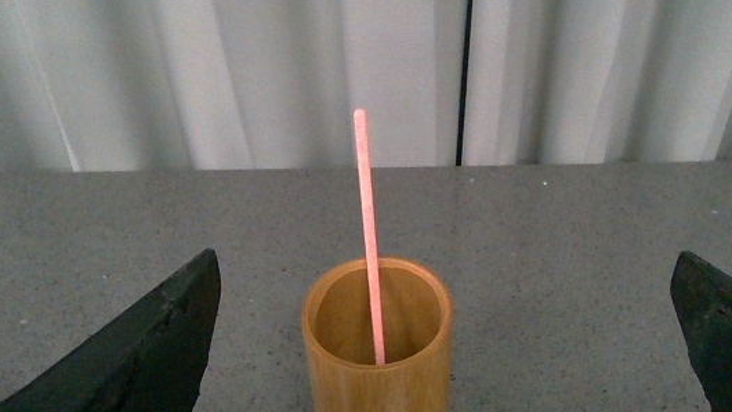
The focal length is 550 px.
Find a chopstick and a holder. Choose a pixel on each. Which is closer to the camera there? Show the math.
Chopstick: pixel (369, 234), depth ≈ 31.3 cm
Holder: pixel (377, 371), depth ≈ 25.9 cm
Depths: 25.9 < 31.3
Answer: holder
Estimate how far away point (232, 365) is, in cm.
41.5
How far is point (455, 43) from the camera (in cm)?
58.6
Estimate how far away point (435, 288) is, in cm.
30.0
